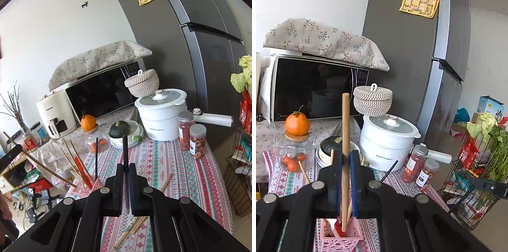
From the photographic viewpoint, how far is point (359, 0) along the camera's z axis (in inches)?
32.42

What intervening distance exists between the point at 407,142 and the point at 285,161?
1.410 ft

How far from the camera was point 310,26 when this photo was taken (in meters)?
0.410

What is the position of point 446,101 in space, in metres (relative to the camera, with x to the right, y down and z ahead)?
(0.420, -0.144, 0.924)

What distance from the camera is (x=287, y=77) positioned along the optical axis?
441mm

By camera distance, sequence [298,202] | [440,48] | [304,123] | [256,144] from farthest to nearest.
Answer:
1. [440,48]
2. [256,144]
3. [304,123]
4. [298,202]

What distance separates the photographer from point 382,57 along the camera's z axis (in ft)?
2.307

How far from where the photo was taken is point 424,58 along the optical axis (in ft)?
2.389

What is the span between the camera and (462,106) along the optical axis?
8.675ft

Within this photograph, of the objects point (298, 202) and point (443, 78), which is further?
point (443, 78)

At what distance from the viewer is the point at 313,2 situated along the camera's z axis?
0.607 m

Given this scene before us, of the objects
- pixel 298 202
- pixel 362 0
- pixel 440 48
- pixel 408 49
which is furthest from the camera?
pixel 362 0

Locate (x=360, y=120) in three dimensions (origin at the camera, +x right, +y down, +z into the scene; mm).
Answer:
(-122, -31, 883)

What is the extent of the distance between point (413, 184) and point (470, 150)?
0.281 metres

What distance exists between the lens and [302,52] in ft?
1.467

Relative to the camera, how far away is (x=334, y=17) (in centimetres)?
75.7

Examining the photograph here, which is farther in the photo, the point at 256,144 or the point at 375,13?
the point at 375,13

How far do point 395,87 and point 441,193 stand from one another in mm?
621

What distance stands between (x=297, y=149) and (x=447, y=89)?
0.831m

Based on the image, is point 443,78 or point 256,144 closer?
point 256,144

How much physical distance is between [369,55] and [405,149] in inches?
17.29

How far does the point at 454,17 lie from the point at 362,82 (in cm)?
66.6

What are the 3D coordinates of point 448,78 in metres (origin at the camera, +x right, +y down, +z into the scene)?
(0.400, -0.262, 0.810)
